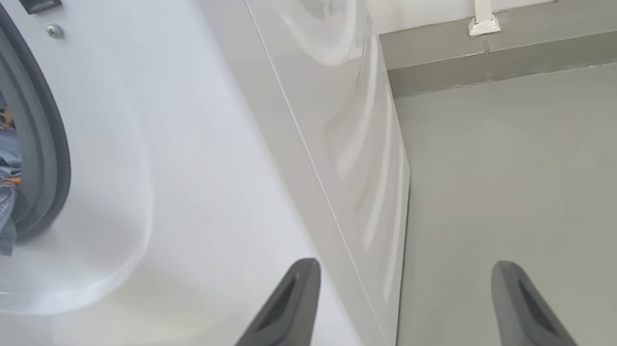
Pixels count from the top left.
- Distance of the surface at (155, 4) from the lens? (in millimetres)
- About 225 mm.
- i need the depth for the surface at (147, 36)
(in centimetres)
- About 23.6 cm.
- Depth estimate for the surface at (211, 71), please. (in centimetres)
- About 23.8 cm.
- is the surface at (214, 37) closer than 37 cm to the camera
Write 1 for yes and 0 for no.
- 1
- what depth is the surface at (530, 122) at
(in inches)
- About 29.7 in.
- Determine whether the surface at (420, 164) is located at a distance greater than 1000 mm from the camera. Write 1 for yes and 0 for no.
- 0
